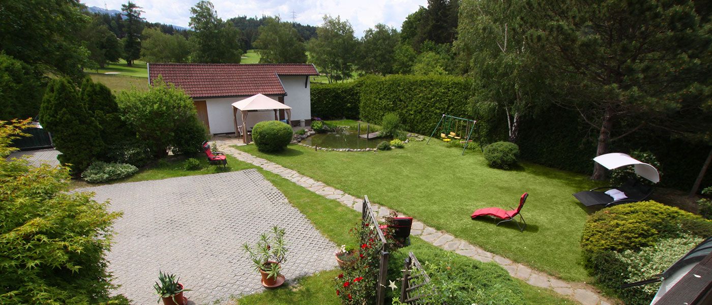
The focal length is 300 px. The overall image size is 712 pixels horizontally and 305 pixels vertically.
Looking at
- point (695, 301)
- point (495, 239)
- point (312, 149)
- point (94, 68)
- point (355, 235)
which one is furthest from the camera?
point (94, 68)

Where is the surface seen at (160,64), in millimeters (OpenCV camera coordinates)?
(-10249, -4598, 15953)

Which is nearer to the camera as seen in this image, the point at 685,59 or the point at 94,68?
the point at 685,59

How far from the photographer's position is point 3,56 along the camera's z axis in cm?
1218

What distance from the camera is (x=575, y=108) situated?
10.7m

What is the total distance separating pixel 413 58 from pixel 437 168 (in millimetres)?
29549

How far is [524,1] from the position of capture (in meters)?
9.85

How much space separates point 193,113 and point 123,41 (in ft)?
181

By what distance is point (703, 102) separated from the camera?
709 centimetres

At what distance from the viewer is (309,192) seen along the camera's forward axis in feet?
30.3

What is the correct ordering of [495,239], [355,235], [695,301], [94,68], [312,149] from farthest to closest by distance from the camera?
[94,68], [312,149], [495,239], [355,235], [695,301]

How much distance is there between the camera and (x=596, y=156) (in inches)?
408

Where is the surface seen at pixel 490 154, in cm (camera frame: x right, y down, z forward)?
(520, 9, 1182)

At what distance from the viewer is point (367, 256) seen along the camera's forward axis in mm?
4188

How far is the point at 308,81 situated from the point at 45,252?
18.3 meters

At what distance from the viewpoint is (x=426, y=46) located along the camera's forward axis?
123ft

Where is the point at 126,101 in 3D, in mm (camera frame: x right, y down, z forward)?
(-8062, -1777, 10688)

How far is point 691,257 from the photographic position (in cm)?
275

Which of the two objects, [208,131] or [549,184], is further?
[208,131]

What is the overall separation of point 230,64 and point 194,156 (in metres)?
8.06

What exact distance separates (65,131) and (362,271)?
10708 mm

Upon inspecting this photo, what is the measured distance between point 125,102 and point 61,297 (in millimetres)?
10250
